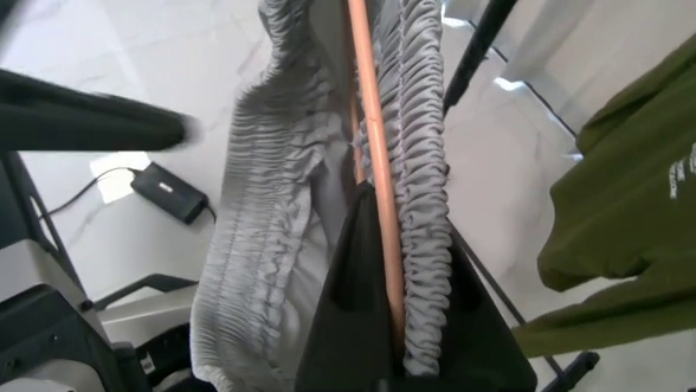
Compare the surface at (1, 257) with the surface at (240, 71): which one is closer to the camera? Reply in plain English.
The surface at (1, 257).

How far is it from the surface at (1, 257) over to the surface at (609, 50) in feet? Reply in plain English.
Approximately 5.3 ft.

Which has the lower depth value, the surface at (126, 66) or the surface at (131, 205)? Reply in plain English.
the surface at (131, 205)

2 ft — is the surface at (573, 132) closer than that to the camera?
No

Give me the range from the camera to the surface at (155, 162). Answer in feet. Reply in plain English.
About 3.8 ft from the camera.

